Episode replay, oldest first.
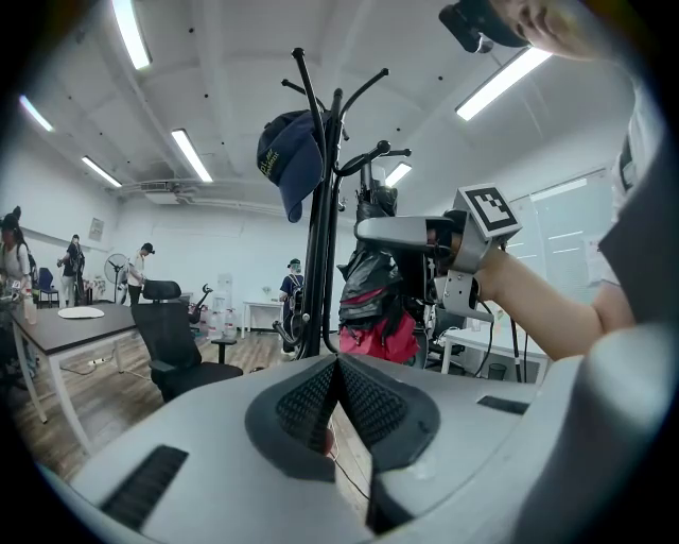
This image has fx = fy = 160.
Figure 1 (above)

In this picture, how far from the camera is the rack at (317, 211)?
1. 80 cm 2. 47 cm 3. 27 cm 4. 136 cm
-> 3.
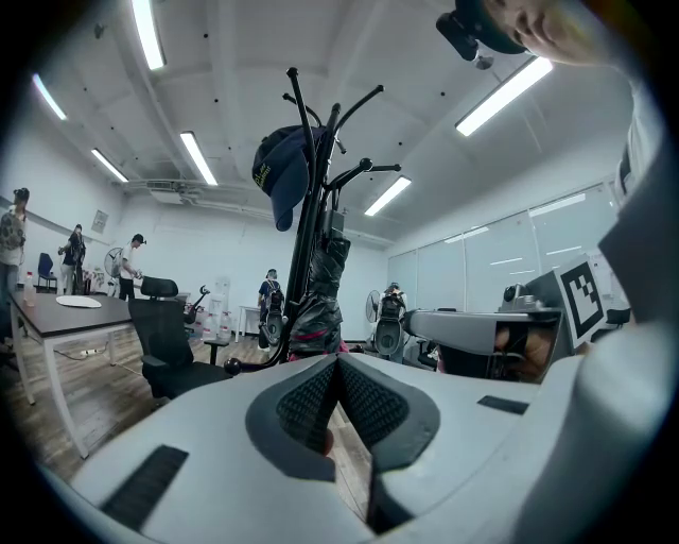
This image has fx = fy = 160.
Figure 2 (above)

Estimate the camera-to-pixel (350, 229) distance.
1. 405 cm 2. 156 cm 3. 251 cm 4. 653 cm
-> 1.
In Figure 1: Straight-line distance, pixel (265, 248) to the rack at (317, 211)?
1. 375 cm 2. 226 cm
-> 1.
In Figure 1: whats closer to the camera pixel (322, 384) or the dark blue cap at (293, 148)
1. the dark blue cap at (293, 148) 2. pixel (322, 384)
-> 2.
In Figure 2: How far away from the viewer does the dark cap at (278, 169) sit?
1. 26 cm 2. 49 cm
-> 1.
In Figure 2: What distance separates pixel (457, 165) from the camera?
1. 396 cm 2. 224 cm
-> 2.
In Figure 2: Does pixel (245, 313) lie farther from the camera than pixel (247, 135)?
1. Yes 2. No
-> 1.
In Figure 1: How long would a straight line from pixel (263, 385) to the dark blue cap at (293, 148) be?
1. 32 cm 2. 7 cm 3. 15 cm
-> 1.
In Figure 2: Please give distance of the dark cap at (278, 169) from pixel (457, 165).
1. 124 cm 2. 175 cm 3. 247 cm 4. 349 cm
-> 4.
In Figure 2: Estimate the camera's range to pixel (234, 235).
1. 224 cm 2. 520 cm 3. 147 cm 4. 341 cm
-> 4.
